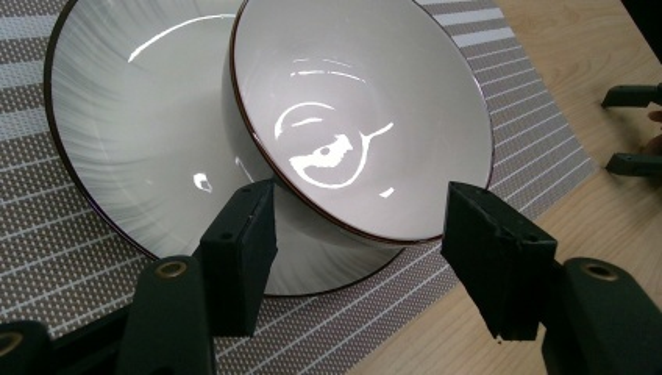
the point at <545, 71> range from camera: 34.2 centimeters
farther from camera (the point at <55, 267> vs the point at <578, 113>): the point at <578, 113>
the point at <247, 207> to the point at <55, 267> dist: 9.8 centimeters
